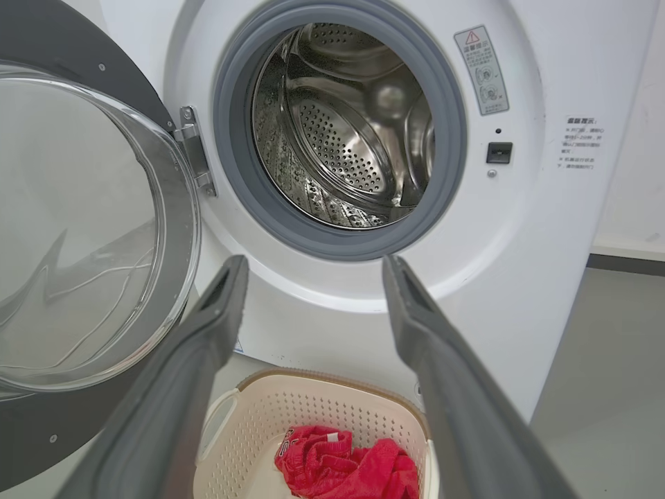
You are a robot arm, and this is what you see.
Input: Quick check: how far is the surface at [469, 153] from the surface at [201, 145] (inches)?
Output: 14.8 inches
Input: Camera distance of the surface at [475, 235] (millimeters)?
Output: It's about 423 millimeters away.
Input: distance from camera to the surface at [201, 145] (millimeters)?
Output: That's 508 millimeters.
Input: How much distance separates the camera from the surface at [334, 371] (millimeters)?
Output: Estimated at 643 millimeters.
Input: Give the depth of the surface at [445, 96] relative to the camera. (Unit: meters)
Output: 0.356 meters.
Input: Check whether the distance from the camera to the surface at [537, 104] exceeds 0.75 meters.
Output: No.
